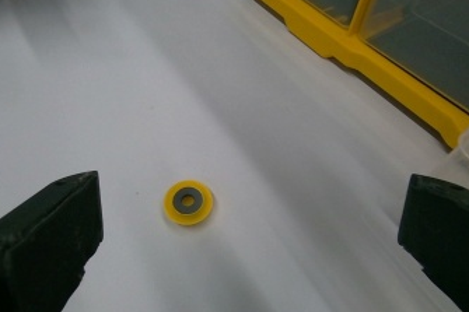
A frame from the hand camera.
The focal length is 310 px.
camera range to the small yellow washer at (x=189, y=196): 190 mm
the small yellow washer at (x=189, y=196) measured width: 29 mm
